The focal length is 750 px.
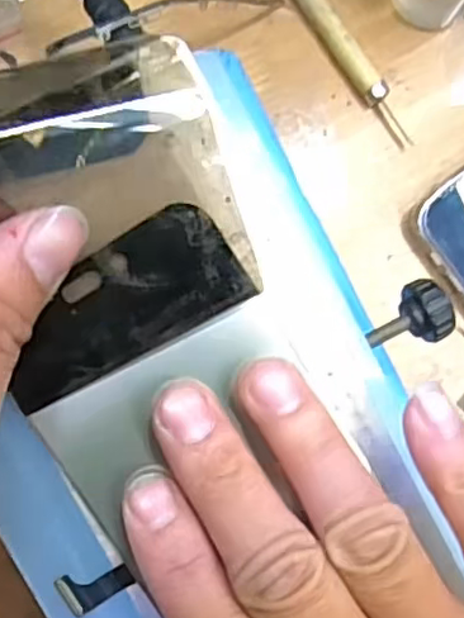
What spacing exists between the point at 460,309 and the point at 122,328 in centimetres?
20.0

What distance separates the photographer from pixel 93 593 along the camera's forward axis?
0.187m

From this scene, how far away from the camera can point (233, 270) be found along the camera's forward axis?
0.186m

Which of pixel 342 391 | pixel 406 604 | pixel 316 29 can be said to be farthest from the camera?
pixel 316 29

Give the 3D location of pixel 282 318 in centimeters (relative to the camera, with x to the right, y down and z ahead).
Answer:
(1.3, 0.3, 19.7)

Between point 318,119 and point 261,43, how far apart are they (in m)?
0.040

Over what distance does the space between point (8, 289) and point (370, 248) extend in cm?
21.1

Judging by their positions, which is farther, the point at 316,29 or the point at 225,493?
the point at 316,29

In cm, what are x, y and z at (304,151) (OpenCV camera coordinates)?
(3.2, -6.8, 33.6)

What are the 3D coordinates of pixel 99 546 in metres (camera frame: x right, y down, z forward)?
(-0.034, 0.061, 0.188)

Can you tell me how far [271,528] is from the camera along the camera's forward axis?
17.0 centimetres

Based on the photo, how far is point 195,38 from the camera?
1.090 feet

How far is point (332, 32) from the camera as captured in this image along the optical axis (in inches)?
12.93

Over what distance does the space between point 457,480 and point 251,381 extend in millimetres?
53

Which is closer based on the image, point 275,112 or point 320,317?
point 320,317

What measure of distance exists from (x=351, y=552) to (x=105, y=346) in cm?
7.6

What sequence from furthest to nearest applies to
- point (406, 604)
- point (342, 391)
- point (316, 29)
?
1. point (316, 29)
2. point (342, 391)
3. point (406, 604)

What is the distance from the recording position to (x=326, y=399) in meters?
0.196

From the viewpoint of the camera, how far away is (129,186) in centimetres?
19.4

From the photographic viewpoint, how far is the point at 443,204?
12.92 inches

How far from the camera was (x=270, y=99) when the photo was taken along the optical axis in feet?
1.095

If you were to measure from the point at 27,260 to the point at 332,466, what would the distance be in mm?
84
